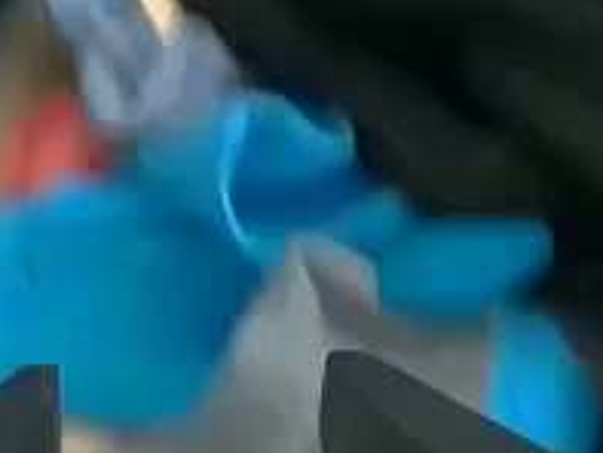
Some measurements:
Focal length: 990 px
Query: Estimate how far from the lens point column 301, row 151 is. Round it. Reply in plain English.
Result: The distance between the lens and point column 301, row 151 is 26 cm.
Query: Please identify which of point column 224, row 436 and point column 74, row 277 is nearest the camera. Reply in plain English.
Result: Between point column 224, row 436 and point column 74, row 277, the one that comes first in depth is point column 224, row 436.
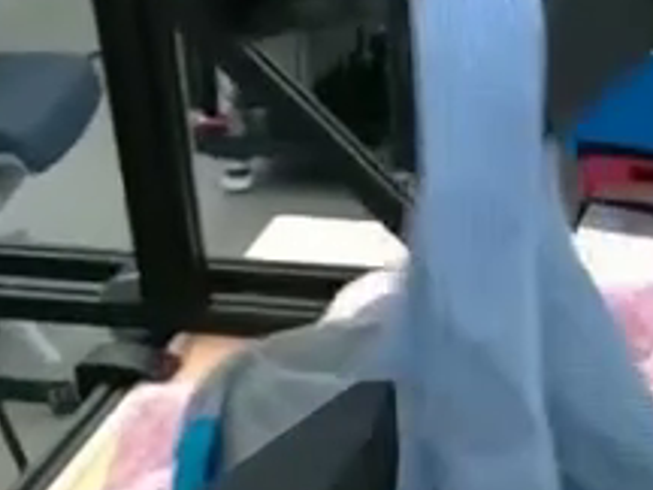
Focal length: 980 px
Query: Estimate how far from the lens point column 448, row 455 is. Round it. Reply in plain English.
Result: The distance between the lens and point column 448, row 455 is 10 cm.
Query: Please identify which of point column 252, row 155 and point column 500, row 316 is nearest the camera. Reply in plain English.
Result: Between point column 252, row 155 and point column 500, row 316, the one that comes first in depth is point column 500, row 316.
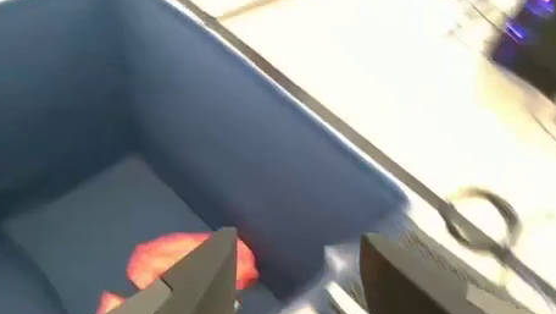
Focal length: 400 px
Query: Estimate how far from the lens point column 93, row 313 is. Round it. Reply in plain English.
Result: The distance between the lens and point column 93, row 313 is 43 cm.
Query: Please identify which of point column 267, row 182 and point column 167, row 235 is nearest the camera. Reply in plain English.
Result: Between point column 267, row 182 and point column 167, row 235, the one that comes first in depth is point column 267, row 182.
